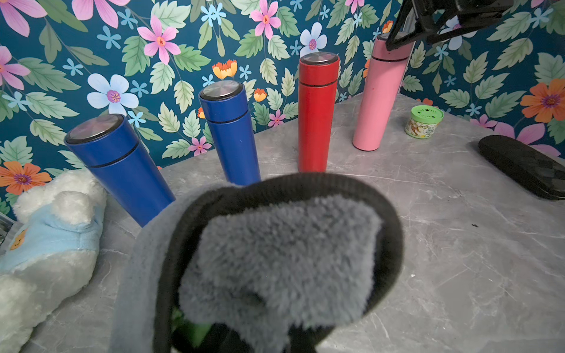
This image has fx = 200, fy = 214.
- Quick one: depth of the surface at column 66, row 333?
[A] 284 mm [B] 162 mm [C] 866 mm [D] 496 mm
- A
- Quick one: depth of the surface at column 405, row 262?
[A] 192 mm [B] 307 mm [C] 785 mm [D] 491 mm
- B
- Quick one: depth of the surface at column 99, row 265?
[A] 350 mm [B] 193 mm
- A
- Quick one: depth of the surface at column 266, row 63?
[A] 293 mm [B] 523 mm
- B
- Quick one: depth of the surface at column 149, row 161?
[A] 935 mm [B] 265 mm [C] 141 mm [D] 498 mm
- B
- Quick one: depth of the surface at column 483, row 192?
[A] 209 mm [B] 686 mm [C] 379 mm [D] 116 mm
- C
